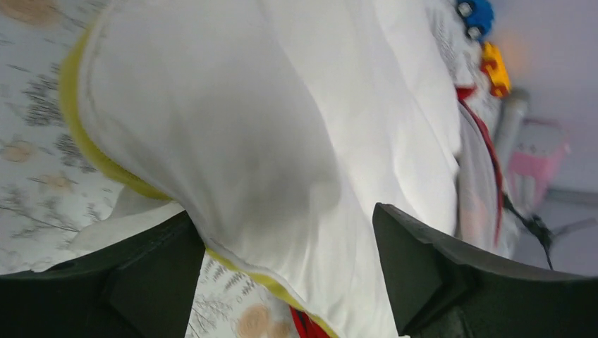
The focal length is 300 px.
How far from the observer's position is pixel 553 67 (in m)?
0.554

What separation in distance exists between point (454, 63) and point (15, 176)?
579mm

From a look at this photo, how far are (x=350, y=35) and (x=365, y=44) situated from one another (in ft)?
0.063

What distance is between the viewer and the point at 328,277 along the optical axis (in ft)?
0.640

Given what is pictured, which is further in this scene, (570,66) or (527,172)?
(527,172)

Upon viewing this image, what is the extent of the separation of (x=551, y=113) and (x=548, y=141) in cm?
7.2

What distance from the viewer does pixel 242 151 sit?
15.2 cm

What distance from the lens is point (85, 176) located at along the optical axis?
22.1cm

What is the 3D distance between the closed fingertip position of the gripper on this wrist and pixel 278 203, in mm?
19

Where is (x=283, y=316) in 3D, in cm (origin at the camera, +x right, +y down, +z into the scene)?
(-2.0, 16.4, 34.3)

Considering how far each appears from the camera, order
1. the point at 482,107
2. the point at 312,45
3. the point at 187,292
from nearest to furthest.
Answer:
the point at 187,292 → the point at 312,45 → the point at 482,107

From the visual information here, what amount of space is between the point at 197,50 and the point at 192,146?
0.152ft

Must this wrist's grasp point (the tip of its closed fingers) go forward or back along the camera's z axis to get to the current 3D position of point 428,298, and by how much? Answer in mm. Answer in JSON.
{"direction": "back", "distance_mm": 62}

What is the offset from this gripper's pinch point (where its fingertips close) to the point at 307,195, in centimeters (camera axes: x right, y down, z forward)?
(0.6, -0.5, 2.7)

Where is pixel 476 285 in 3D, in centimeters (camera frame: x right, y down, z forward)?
(3.8, 2.4, 6.4)

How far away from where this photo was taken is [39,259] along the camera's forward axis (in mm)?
209

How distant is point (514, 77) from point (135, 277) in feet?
2.465

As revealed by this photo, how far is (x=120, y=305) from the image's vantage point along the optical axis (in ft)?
0.228

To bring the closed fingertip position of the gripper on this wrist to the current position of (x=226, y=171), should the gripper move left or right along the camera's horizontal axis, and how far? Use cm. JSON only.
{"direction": "left", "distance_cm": 3.4}

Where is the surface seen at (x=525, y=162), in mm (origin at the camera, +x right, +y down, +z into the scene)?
(463, -21, 619)

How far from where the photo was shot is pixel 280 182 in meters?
0.166

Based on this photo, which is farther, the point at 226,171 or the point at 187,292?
the point at 226,171

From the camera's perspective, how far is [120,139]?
12.2 cm

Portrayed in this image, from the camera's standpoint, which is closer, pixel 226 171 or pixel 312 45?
pixel 226 171

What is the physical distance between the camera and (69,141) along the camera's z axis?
0.213 m

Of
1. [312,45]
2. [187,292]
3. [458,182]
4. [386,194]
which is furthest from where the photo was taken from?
[458,182]

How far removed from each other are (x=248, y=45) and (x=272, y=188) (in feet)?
0.252
